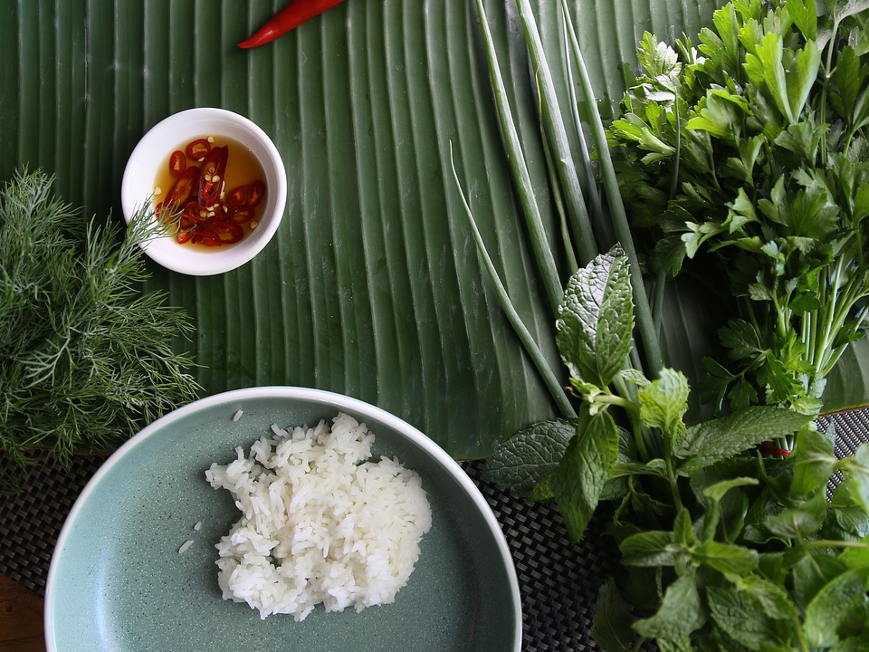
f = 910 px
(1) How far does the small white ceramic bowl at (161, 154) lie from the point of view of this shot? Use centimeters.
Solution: 41.5 centimeters
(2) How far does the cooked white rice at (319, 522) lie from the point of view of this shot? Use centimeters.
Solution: 40.1 centimeters
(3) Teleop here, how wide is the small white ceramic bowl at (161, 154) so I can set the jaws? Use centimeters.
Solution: 7.4 centimeters
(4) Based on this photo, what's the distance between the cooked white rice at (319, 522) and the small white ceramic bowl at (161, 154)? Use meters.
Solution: 0.181 meters
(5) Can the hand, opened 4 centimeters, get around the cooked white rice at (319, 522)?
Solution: no
